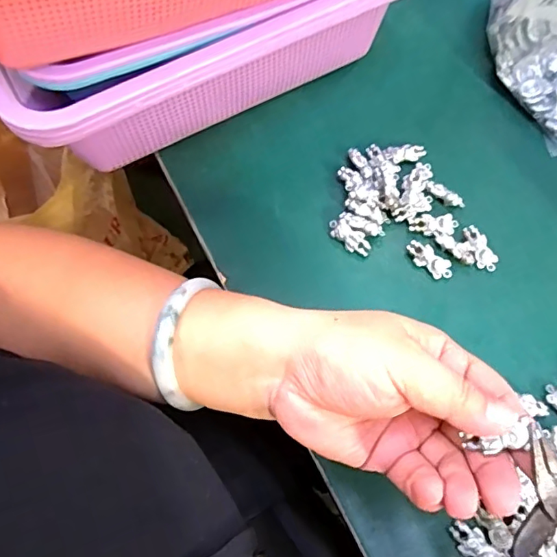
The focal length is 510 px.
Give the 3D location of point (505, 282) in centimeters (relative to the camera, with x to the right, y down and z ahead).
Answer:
(15.2, 0.3, 33.8)

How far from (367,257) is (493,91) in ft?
0.615

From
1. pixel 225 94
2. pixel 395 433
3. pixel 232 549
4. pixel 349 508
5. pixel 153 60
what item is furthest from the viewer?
pixel 225 94

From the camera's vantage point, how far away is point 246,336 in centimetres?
23.9

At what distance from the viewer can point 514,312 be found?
331mm

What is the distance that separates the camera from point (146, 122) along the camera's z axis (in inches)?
13.57

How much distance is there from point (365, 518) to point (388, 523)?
0.012 metres

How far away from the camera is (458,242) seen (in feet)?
1.140

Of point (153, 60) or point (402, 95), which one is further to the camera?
point (402, 95)

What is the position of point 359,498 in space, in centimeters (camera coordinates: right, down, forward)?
(4.6, 12.4, 28.9)

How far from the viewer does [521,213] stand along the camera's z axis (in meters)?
0.361

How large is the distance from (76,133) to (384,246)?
0.209 m

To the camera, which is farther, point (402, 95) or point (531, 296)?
point (402, 95)

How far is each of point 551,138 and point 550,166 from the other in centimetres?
2.3

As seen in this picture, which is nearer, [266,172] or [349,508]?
[349,508]

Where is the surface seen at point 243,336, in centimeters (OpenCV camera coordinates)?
(-1.6, 2.7, 24.0)

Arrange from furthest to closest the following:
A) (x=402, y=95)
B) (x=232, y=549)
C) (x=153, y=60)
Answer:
(x=402, y=95) → (x=153, y=60) → (x=232, y=549)

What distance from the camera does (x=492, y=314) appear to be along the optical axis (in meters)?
0.331

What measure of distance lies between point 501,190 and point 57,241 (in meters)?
0.300

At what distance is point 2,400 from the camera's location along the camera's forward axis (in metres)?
0.185

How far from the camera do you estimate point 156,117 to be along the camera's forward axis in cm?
34.4

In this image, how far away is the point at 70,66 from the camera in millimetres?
316

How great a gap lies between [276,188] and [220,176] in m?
0.044
